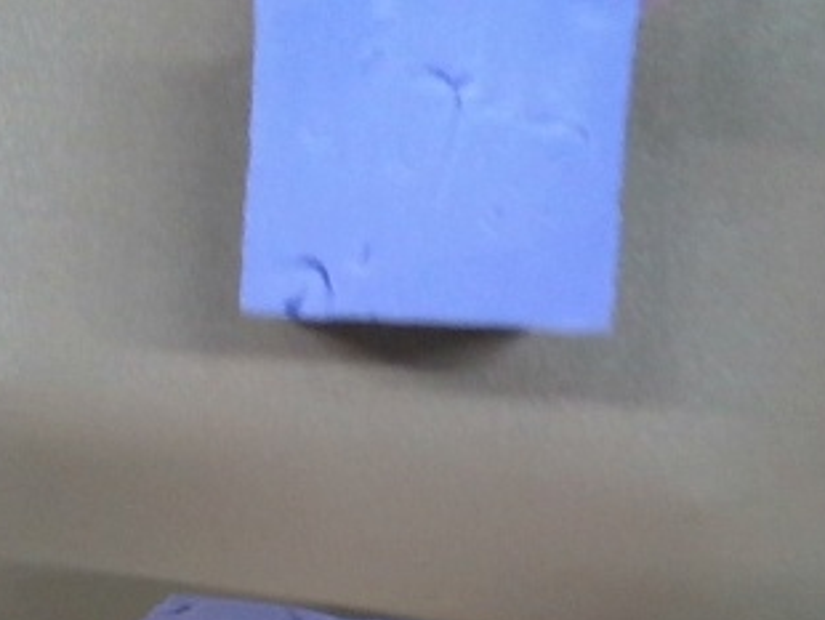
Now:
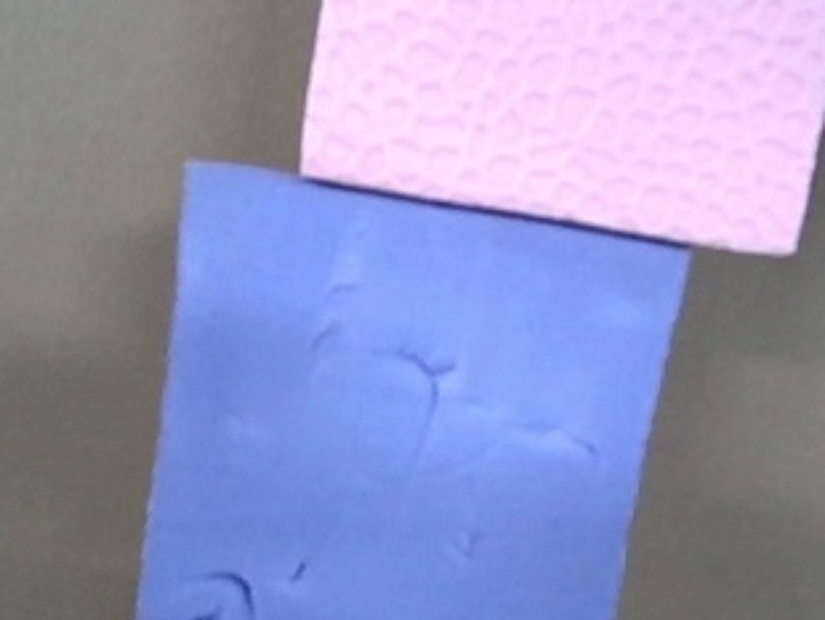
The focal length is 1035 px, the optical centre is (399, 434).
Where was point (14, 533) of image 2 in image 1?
[133, 142]
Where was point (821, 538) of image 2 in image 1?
out of view
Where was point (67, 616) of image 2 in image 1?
[177, 218]
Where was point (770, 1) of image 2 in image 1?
out of view
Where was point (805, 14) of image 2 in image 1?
out of view
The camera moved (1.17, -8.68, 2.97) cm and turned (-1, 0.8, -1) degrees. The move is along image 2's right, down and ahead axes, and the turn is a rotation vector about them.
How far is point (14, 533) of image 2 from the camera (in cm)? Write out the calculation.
Match in image 1: (133, 142)
Lens distortion: small
Corrected for the turn = (133, 142) rotated by (1, -0.8, 1) degrees = (121, 117)
Shift in y = 117 - 533 = -416 px
Pixels from centre = 117 - 434 = -317 px
Depth = (focal length * move down - pixels from centre * move ahead) / shift = (1035 * (-8.68) - (-317) * 2.97) / (-416) = (-8983.8 - (-941.49)) / (-416) = -8042.31 / (-416) = 19.3 cm
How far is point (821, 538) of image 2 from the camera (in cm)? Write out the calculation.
Match in image 1: out of view, so can't triangulate
Estimated depth ~ 18.9 cm
